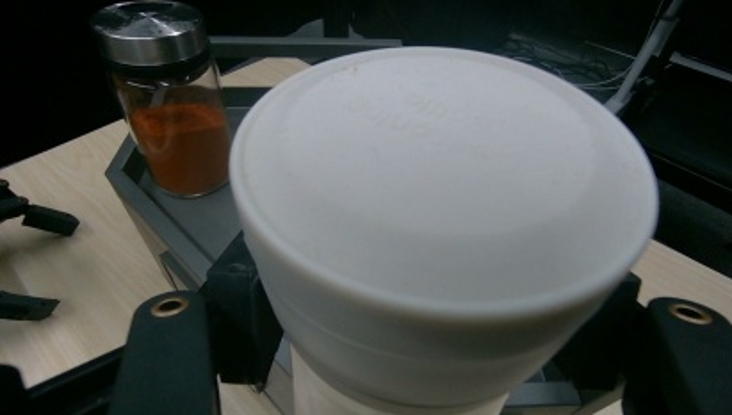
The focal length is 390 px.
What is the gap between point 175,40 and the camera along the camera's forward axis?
181 millimetres

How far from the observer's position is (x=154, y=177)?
236mm

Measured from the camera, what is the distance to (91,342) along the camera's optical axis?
29.6 cm

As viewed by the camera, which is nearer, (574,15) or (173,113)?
(173,113)

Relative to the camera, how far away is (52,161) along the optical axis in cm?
43.2

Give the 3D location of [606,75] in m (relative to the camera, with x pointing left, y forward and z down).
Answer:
(-1.449, 2.315, -0.794)

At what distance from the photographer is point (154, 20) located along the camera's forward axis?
0.606ft

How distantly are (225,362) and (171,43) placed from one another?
0.538 feet

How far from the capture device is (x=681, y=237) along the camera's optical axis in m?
1.369

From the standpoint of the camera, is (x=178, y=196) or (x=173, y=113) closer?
(x=173, y=113)

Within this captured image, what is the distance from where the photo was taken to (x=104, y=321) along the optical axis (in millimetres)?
308

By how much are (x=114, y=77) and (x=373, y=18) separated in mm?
1714

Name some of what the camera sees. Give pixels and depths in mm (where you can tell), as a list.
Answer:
- white cap (444, 200)
- jar (168, 102): 195 mm

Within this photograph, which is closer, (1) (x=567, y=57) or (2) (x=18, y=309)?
(2) (x=18, y=309)

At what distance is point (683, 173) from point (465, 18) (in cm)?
128.8

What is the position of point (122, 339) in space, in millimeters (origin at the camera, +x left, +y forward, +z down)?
(190, 299, 103)

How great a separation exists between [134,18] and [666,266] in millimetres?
469

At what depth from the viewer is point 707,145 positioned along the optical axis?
35.79 inches
